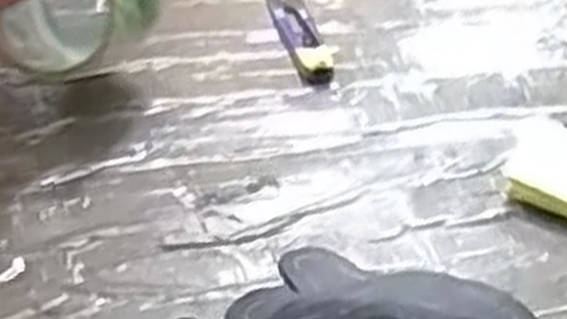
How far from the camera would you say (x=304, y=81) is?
59.5 cm

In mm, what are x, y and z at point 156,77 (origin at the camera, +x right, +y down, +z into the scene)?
(-70, -45, 585)

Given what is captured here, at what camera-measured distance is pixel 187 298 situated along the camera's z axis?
0.475 metres

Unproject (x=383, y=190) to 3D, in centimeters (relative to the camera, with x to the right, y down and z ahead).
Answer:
(5.0, 1.6, 53.7)

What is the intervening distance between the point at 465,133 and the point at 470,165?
0.089ft

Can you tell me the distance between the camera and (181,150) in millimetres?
544

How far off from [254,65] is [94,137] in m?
0.108

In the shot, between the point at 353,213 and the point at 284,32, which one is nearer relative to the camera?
the point at 353,213

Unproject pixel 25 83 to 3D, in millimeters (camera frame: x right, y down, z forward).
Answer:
(-140, -42, 580)

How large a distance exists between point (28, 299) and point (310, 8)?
273 mm

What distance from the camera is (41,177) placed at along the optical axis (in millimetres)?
519

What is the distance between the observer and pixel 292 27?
0.631 m

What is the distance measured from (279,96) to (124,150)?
3.75 inches

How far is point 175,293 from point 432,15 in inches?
10.85

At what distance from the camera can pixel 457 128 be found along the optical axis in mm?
578

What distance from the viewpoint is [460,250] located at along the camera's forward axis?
1.678 ft

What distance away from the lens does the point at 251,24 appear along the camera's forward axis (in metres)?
0.634

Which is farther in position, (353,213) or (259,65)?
(259,65)

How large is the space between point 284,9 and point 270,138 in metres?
0.120

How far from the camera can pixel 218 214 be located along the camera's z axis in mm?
515
